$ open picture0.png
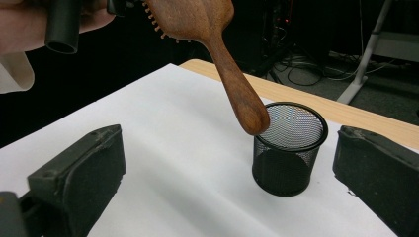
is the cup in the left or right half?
Right
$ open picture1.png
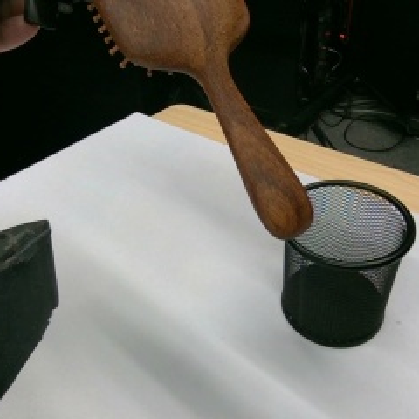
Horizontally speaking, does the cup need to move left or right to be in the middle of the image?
Left
